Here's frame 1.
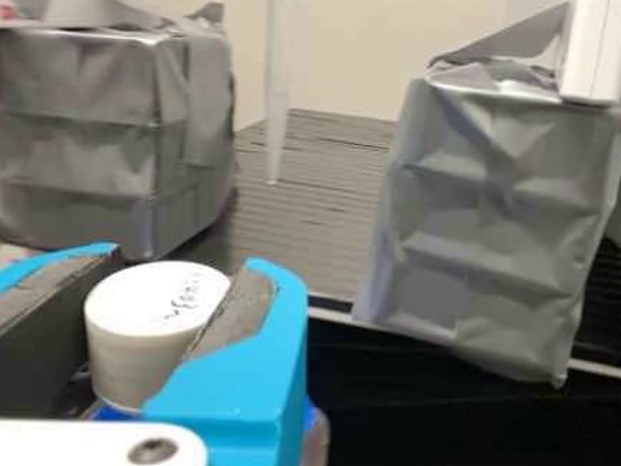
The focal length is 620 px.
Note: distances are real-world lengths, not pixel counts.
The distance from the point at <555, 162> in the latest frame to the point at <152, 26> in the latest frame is nine inches.
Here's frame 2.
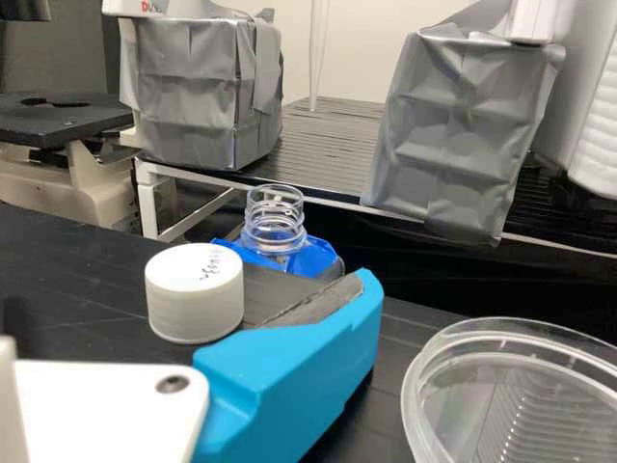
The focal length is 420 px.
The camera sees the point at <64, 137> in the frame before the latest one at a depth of thirteen inches.
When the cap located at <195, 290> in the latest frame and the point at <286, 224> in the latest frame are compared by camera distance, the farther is the point at <286, 224> in the latest frame.
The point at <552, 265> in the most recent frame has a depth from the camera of nineteen inches.
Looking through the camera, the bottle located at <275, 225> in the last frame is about ten inches away.
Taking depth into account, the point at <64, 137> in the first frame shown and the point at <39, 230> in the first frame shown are two inches apart.
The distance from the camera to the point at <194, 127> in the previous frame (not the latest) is thirteen inches.
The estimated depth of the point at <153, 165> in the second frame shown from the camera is fifteen inches.
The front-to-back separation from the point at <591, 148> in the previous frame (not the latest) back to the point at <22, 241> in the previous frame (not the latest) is five inches.
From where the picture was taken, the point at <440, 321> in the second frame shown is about seven inches away.
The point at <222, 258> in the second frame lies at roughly seven inches from the camera.
